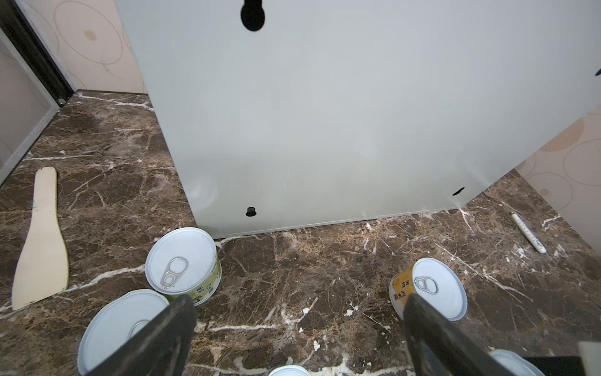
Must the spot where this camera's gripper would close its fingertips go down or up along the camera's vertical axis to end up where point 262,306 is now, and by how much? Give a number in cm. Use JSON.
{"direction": "down", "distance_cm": 10.2}

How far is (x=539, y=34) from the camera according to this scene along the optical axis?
18.0cm

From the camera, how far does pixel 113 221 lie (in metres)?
0.32

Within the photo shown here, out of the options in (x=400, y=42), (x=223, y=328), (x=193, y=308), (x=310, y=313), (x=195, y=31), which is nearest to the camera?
(x=193, y=308)

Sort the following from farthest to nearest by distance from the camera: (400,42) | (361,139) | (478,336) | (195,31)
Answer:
1. (478,336)
2. (361,139)
3. (400,42)
4. (195,31)

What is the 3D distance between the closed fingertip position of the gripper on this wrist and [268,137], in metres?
0.14

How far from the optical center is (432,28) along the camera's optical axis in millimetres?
157

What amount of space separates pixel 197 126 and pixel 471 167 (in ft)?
1.29

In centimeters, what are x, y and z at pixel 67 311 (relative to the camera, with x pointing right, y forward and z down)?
(-27.2, 24.8, 13.8)

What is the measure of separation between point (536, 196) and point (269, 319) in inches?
28.09

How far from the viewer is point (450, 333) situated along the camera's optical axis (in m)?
0.07

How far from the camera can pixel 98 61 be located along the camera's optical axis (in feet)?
1.52

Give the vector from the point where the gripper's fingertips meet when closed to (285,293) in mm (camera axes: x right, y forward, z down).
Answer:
(-17, 207, 92)

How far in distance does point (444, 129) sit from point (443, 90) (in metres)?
0.06

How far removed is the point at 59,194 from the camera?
0.33 metres

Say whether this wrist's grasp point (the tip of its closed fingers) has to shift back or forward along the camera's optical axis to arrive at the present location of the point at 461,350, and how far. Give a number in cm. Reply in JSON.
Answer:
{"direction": "back", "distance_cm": 3.0}

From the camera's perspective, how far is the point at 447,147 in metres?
0.28

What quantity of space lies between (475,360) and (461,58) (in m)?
0.21

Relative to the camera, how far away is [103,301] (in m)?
0.26

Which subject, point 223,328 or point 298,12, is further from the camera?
point 223,328

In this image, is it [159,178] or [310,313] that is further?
[159,178]

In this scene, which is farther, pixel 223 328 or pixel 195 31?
pixel 223 328

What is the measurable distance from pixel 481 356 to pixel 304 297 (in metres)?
0.27

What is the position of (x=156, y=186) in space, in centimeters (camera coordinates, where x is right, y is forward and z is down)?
(-24.4, 36.3, -0.1)

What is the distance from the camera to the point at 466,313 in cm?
33.1

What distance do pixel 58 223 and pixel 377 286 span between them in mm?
479

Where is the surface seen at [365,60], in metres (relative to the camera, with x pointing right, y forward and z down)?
(0.052, 0.164, -0.092)
